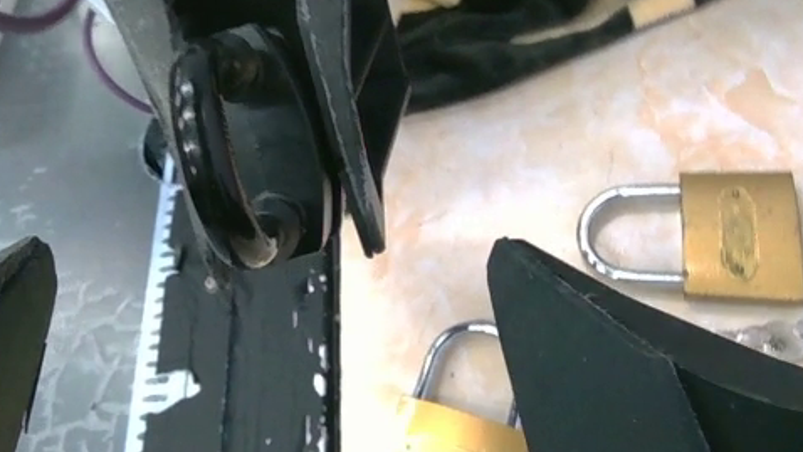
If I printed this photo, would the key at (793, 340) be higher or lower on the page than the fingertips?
The key at (793, 340) is lower in the photo.
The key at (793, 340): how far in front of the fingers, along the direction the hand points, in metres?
That'd be 0.065 metres.
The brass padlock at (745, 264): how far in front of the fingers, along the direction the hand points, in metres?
That'd be 0.098 metres.
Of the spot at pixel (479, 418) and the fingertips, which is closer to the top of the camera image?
The fingertips are nearer the top of the camera image than the spot at pixel (479, 418).
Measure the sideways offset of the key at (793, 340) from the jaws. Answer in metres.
Estimate: 0.230 metres to the right.
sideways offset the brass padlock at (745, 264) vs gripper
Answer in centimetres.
About 21.6 centimetres to the right.
